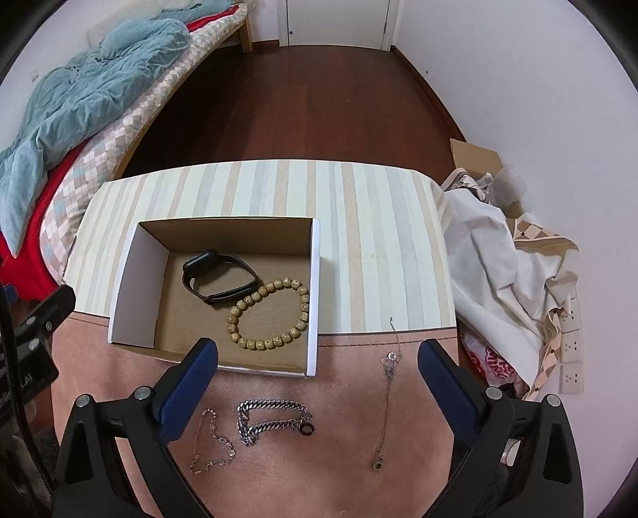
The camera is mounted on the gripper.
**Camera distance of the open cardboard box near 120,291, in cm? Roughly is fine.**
17 cm

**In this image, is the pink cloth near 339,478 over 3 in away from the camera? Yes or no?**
yes

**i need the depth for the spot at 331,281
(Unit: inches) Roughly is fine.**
10 in

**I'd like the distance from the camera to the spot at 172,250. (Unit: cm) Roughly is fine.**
25 cm

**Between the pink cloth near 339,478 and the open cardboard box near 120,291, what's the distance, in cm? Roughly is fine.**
27 cm

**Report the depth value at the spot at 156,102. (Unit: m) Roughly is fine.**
0.47 m

